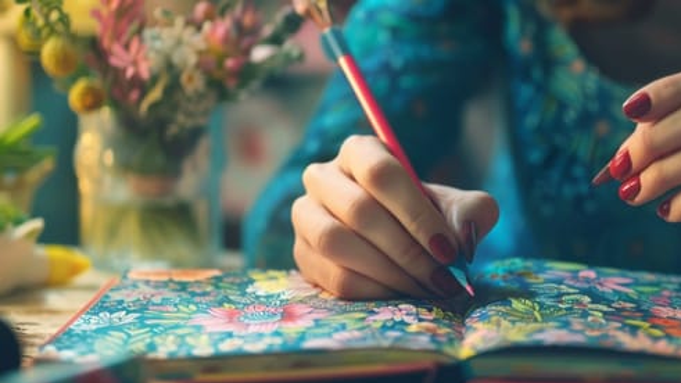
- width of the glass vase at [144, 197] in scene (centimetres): 11.9
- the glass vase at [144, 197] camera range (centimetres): 104.8
